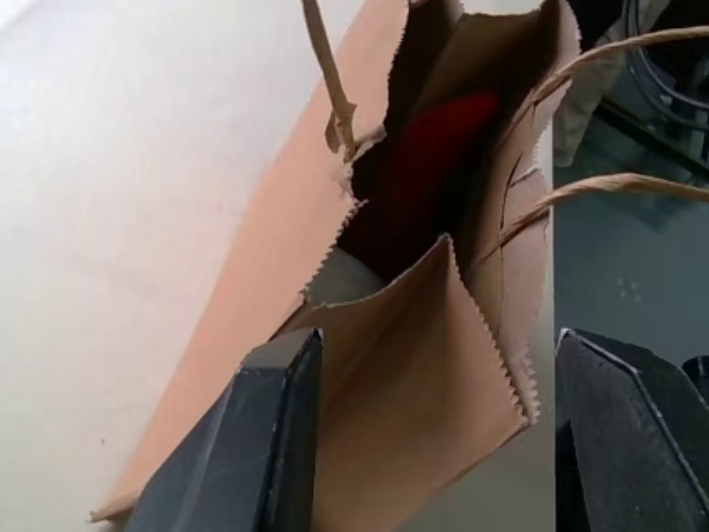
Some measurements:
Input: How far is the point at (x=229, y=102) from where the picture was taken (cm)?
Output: 36.1 centimeters
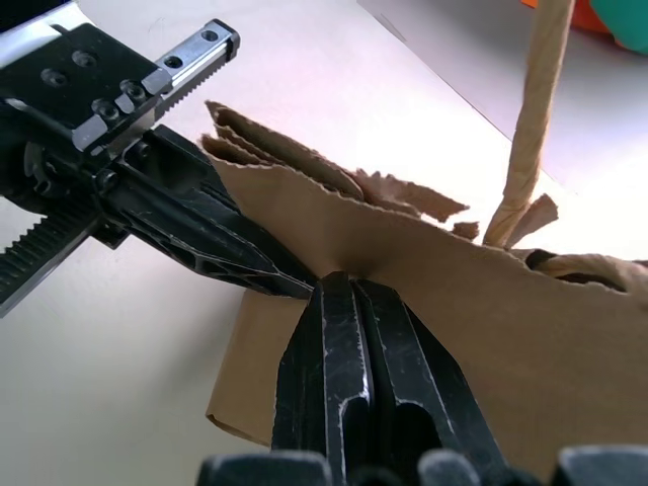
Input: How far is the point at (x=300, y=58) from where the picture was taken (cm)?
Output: 26.8 centimeters
